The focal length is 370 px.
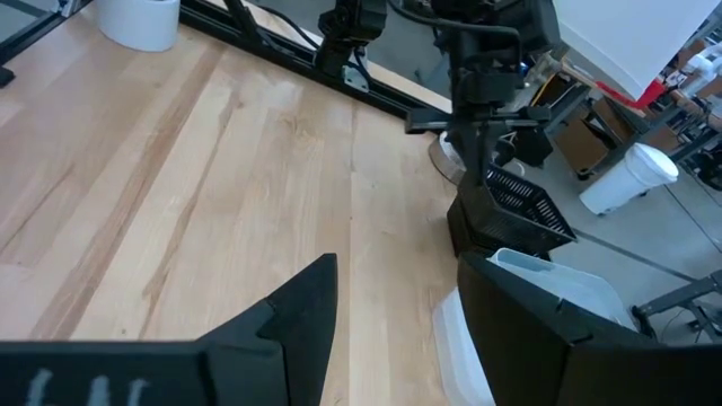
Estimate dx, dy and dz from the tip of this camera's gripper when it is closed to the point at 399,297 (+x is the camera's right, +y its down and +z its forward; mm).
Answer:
(35, 93, 334)

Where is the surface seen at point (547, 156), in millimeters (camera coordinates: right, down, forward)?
(1682, -442, 3296)

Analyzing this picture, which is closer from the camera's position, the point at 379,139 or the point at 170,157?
the point at 170,157

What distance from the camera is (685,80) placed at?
2776 mm

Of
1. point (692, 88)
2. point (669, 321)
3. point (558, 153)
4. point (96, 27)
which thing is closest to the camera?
point (96, 27)

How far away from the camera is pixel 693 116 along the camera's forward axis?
116.71 inches

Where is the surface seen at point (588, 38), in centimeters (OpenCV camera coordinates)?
(26.8, -19.7, 42.9)

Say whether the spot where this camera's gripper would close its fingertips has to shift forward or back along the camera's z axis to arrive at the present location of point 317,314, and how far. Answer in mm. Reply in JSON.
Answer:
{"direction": "back", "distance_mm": 33}

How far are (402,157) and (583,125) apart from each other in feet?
11.327

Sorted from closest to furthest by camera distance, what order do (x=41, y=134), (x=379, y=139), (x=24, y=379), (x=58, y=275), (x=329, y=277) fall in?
1. (x=24, y=379)
2. (x=329, y=277)
3. (x=58, y=275)
4. (x=41, y=134)
5. (x=379, y=139)

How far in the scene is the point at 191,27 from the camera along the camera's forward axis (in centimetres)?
59.4

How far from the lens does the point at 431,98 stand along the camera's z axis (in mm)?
831

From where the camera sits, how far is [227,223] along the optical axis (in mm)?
396

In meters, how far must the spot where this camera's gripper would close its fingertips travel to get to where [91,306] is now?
0.297

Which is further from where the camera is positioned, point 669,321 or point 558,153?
point 558,153

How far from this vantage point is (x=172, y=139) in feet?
1.419

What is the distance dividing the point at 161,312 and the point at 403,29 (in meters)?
3.998

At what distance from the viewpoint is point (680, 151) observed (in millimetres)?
3238

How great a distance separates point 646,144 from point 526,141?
1.139 meters

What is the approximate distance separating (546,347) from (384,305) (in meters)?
0.373

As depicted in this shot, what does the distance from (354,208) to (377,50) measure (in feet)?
9.629

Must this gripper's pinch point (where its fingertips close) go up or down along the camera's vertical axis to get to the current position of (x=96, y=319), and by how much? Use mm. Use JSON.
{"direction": "down", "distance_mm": 72}

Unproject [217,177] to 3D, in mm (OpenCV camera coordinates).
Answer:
(-170, -32, 429)

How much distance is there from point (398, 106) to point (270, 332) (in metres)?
0.698

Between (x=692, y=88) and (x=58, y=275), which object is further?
(x=692, y=88)

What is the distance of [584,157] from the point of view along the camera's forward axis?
3.395 m

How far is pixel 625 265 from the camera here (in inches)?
104.67
